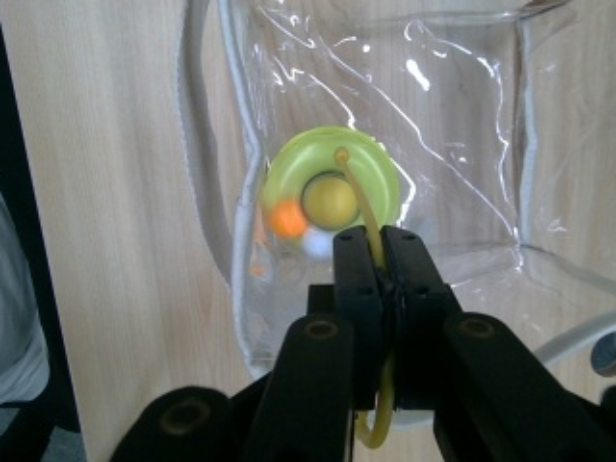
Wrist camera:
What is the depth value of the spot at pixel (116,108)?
It's 33.6 cm away.

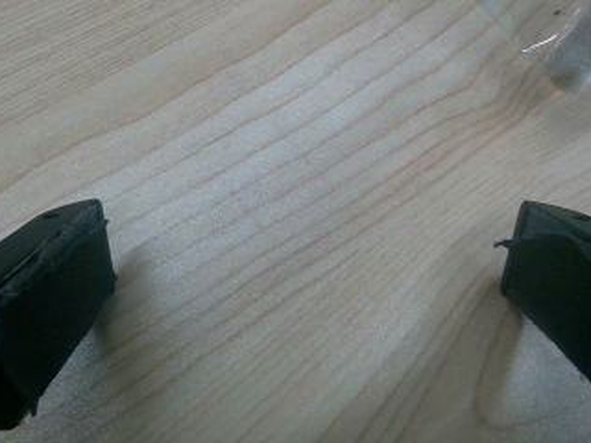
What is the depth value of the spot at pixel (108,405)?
It's 8.7 cm away.

